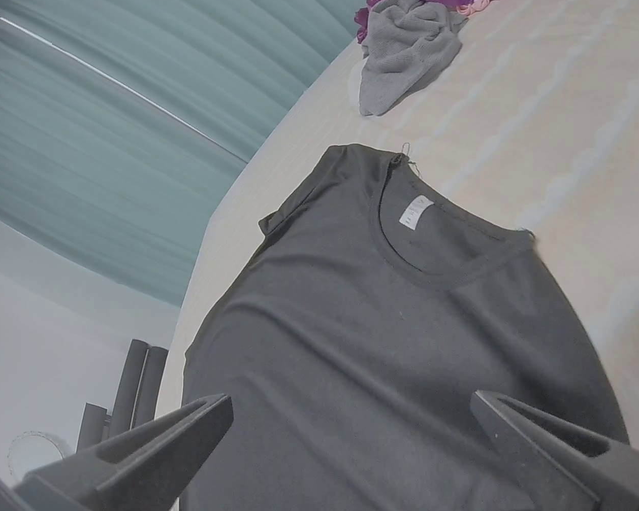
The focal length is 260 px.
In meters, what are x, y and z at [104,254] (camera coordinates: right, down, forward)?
(-1.852, -0.028, 1.932)

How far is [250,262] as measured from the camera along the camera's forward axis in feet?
1.599

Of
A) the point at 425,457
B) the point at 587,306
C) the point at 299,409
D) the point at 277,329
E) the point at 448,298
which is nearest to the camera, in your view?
the point at 587,306

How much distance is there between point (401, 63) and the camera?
30.4 centimetres

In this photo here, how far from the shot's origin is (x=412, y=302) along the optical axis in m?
0.181

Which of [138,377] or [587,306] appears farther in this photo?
[138,377]

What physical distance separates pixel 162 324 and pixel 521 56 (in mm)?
2769

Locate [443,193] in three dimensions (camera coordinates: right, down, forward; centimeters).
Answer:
(10.4, -5.4, 20.6)

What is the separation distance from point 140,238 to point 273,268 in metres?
2.042

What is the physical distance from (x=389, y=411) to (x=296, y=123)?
3.021 feet

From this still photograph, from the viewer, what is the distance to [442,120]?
0.819 ft

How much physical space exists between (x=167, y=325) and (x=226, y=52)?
2.222 meters

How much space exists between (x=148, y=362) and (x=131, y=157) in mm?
1590

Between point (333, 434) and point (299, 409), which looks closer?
point (333, 434)

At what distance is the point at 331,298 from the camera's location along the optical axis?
0.843 feet

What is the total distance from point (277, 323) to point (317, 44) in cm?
154.1

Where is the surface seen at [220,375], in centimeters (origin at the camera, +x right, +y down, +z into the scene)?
(-16.0, 18.7, 38.3)

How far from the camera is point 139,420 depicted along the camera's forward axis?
1552mm

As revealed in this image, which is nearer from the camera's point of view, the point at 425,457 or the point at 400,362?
the point at 425,457

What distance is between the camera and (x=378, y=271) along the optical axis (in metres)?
0.223

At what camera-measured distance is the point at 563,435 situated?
4.3 centimetres

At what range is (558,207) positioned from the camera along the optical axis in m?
0.123

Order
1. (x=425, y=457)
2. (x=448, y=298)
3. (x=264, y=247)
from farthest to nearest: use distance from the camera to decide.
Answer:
(x=264, y=247) → (x=448, y=298) → (x=425, y=457)
